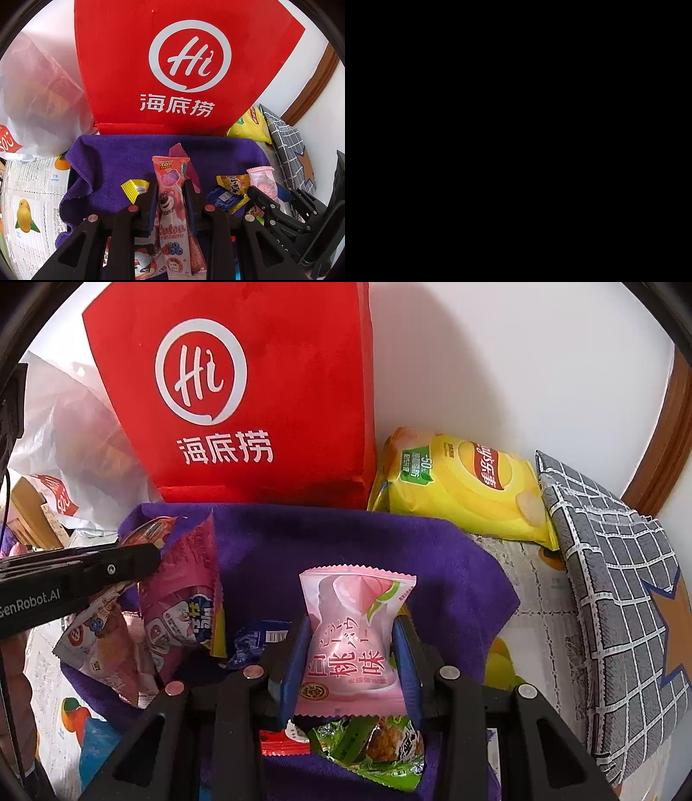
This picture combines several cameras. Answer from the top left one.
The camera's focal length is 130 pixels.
**Give me the depth of the purple cloth seen at (121, 157). (in centimeters)**
19.7 centimetres

**Can you tell if the tall red paper bag seen at (164, 64) is more than 5.9 centimetres away from the camera?**
yes

**Based on this photo, what's the distance between pixel (116, 99) and the purple cloth seen at (121, 157) (centimeters)?**
9.4 centimetres

**Estimate how far from the lens pixel (116, 99) is. (in centimeters)**
13.9 centimetres

**Tell me the distance from the camera to pixel (162, 104). (in centimeters)**
15.6 centimetres

**Find the depth of pixel (122, 148). (in centimeters)**
19.3 centimetres

